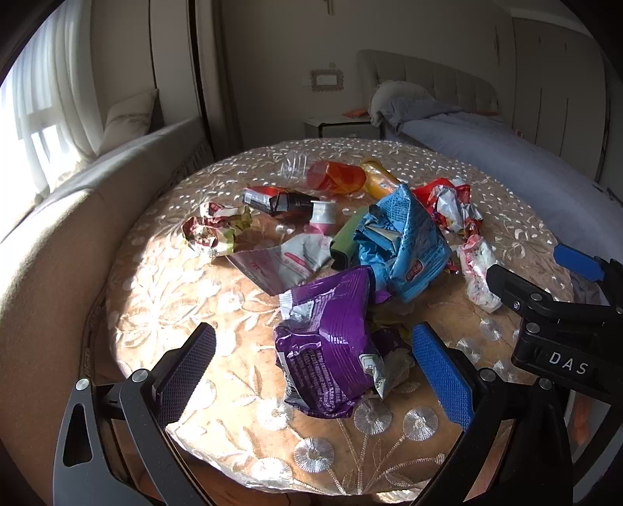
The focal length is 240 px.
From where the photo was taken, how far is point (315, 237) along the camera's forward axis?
0.840ft

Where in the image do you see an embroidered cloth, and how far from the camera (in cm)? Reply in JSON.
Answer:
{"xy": [156, 296], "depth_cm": 21.5}

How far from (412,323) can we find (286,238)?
0.168 m

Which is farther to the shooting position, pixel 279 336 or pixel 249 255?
pixel 249 255

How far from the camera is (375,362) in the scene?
92 mm

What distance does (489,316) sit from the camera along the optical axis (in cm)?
17.0

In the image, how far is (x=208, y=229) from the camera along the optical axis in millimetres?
224

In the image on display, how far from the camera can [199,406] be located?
0.133m

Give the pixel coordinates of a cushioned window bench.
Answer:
[70, 202]

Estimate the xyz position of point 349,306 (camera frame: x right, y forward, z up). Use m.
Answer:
(0.018, 0.115, -0.023)

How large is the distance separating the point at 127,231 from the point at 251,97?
1.646 m

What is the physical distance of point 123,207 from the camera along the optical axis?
1.060ft

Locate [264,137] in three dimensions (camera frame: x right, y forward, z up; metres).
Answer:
(-0.384, 1.706, 0.974)

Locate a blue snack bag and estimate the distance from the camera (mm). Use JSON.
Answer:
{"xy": [401, 241], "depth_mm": 168}

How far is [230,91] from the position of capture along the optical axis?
133.3 centimetres

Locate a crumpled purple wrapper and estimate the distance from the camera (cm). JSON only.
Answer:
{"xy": [327, 350], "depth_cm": 10.1}

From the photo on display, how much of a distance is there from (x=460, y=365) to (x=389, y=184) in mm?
257

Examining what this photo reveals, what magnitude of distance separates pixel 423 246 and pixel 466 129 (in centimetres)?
156.5

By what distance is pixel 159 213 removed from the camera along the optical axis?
36.5 cm

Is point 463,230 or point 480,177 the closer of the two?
point 463,230

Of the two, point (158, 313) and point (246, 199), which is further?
point (246, 199)
